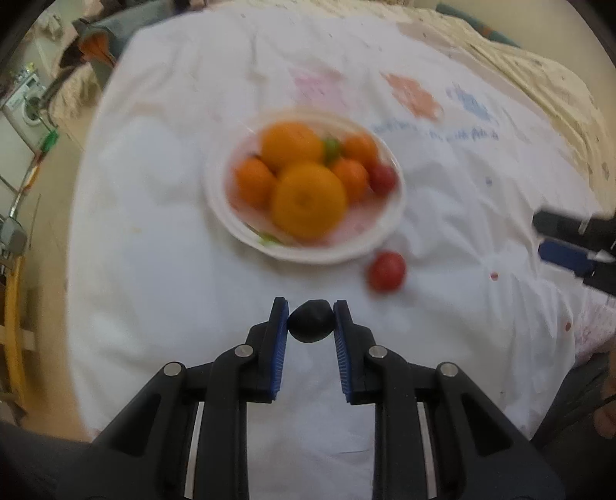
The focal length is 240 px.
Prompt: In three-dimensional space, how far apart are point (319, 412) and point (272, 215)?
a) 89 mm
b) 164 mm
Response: b

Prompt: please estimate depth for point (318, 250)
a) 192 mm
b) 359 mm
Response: a

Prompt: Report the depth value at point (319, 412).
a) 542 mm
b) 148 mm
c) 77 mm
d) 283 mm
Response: b

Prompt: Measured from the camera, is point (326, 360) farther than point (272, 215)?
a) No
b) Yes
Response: a

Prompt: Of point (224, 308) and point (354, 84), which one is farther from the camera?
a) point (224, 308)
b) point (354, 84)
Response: b

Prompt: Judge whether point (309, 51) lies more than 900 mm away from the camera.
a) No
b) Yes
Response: a

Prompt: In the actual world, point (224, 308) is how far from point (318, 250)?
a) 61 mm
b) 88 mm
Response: b

